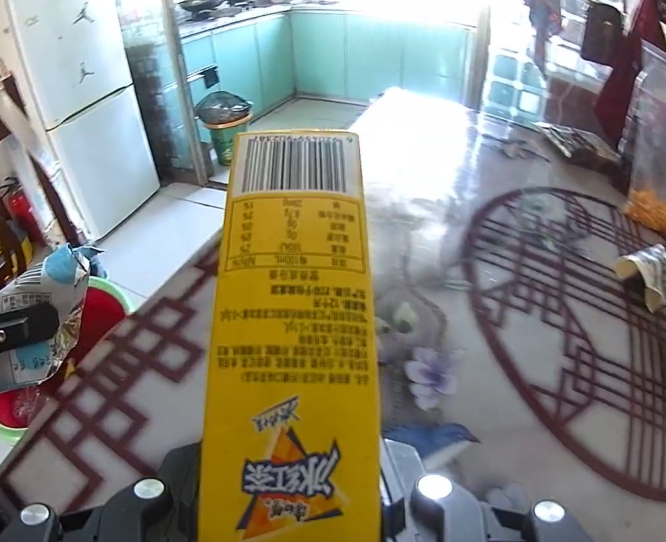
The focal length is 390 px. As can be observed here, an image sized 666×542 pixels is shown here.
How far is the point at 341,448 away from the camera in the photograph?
7.3 centimetres

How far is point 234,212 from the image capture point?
0.093m

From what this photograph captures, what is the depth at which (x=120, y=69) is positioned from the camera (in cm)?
138.8

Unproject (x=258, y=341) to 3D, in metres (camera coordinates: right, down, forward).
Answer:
(-0.016, 0.015, 0.080)

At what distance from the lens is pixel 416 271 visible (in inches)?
14.08

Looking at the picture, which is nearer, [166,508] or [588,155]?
[166,508]

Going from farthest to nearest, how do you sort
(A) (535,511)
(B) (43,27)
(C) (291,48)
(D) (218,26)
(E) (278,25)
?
1. (C) (291,48)
2. (E) (278,25)
3. (D) (218,26)
4. (B) (43,27)
5. (A) (535,511)

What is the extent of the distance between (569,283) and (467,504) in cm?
35.9

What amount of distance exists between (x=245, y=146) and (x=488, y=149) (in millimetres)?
558

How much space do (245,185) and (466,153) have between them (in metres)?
0.525

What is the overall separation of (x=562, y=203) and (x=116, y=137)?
1729mm

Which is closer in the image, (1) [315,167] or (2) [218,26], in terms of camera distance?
(1) [315,167]

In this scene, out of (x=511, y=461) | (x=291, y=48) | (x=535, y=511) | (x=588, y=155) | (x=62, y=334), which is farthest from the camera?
(x=291, y=48)

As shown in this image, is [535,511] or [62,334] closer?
[535,511]

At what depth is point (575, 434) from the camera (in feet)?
0.778

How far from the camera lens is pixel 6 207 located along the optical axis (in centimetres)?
150.3

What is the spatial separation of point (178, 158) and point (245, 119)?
1.326 ft

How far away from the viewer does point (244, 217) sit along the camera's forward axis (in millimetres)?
93

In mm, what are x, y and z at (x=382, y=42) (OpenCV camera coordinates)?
(368, -1554, 2341)

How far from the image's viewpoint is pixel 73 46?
44.21 inches

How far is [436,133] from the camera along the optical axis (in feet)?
1.955

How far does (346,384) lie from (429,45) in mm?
2695

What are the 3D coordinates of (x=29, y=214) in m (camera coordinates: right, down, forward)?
(-1.449, -0.324, 1.481)
